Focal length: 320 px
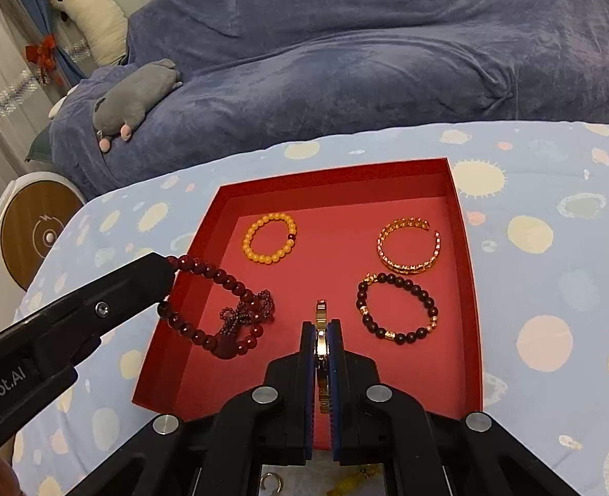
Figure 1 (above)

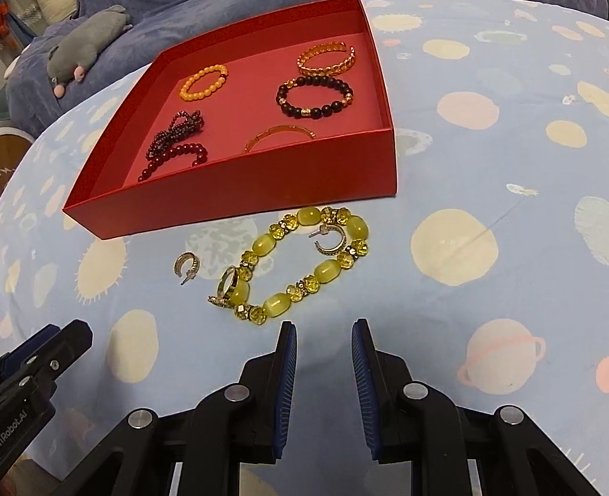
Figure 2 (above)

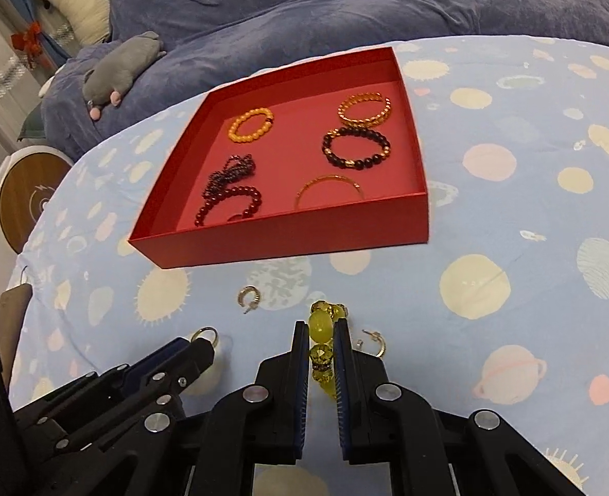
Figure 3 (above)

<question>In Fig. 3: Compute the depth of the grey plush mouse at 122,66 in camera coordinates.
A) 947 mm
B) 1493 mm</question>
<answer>A) 947 mm</answer>
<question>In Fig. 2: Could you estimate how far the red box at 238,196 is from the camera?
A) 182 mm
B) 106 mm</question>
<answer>A) 182 mm</answer>
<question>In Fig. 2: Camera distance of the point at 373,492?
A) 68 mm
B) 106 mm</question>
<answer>B) 106 mm</answer>
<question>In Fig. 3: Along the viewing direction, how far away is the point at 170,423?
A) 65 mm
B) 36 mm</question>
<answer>A) 65 mm</answer>
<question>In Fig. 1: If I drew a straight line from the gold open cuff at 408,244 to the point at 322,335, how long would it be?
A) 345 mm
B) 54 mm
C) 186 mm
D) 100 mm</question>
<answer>C) 186 mm</answer>
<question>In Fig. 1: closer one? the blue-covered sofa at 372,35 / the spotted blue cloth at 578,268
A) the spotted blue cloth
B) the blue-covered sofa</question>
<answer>A) the spotted blue cloth</answer>
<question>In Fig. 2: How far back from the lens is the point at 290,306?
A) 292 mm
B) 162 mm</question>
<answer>B) 162 mm</answer>
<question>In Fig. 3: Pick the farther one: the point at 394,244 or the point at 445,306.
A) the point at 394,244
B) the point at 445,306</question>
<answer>A) the point at 394,244</answer>
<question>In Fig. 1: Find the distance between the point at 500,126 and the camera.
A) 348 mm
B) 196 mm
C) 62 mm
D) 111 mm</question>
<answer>A) 348 mm</answer>
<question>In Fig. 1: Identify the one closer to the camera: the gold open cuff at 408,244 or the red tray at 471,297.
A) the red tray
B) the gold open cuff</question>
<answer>A) the red tray</answer>
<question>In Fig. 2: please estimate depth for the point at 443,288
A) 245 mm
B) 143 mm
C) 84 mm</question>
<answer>B) 143 mm</answer>
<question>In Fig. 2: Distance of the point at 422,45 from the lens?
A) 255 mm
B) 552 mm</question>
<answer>A) 255 mm</answer>
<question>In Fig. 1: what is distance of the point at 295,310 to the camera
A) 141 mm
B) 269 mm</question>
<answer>B) 269 mm</answer>
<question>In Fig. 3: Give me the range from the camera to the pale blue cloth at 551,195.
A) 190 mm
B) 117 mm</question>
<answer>A) 190 mm</answer>
